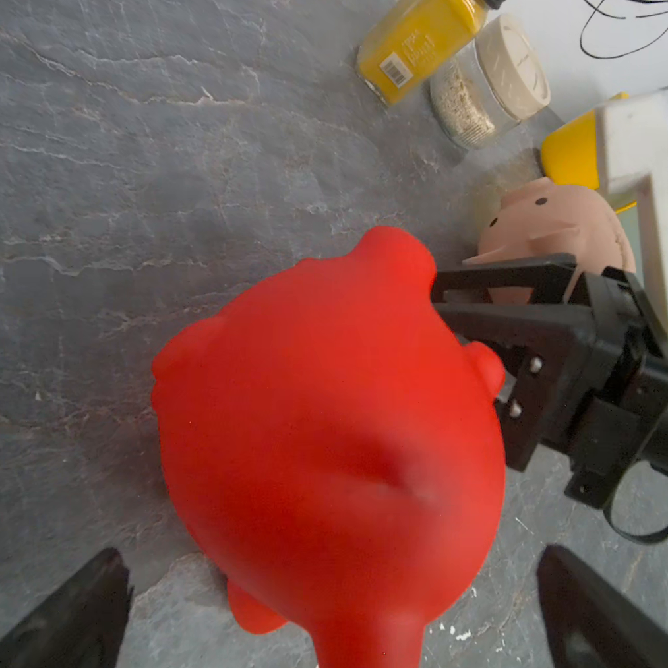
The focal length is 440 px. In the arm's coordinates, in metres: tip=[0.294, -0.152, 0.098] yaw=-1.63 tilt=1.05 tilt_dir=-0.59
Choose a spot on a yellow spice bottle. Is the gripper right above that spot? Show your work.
Yellow spice bottle: at (428, 20)
Going straight down, the gripper lands at: (278, 546)
Gap right in the picture ~ 0.113 m
Gap up in the picture ~ 0.278 m
Picture right, in the arm's axes = (cos(yaw), sin(yaw)) = (cos(-1.63), sin(-1.63)) = (-0.059, -0.998)
Picture up, in the arm's axes = (-sin(yaw), cos(yaw)) = (0.998, -0.059)
Move = gap right * picture right + gap up * picture up = 0.113 * (-0.059, -0.998) + 0.278 * (0.998, -0.059) = (0.271, -0.129) m
Target = tip + move = (0.294, -0.152) + (0.271, -0.129) = (0.565, -0.281) m
Length of the move = sqrt(0.271**2 + (-0.129)**2) = 0.300 m
Lined up (within 0.02 m)? 0.300 >= 0.02, so no
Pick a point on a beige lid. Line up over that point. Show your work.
Beige lid: at (496, 78)
Going straight down, the gripper lands at: (278, 546)
Gap right in the picture ~ 0.203 m
Gap up in the picture ~ 0.296 m
Picture right, in the arm's axes = (cos(yaw), sin(yaw)) = (cos(-1.63), sin(-1.63)) = (-0.059, -0.998)
Picture up, in the arm's axes = (-sin(yaw), cos(yaw)) = (0.998, -0.059)
Move = gap right * picture right + gap up * picture up = 0.203 * (-0.059, -0.998) + 0.296 * (0.998, -0.059) = (0.283, -0.220) m
Target = tip + move = (0.294, -0.152) + (0.283, -0.220) = (0.577, -0.372) m
Length of the move = sqrt(0.283**2 + (-0.220)**2) = 0.358 m
Lined up before moving (within 0.02 m)? 0.358 >= 0.02, so no
